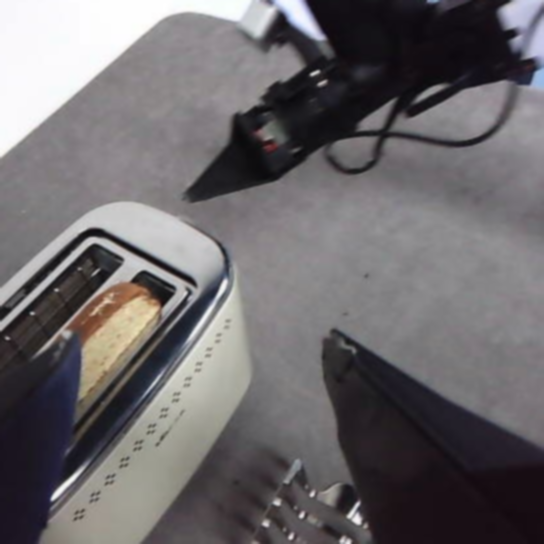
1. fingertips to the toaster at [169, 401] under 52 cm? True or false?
True.
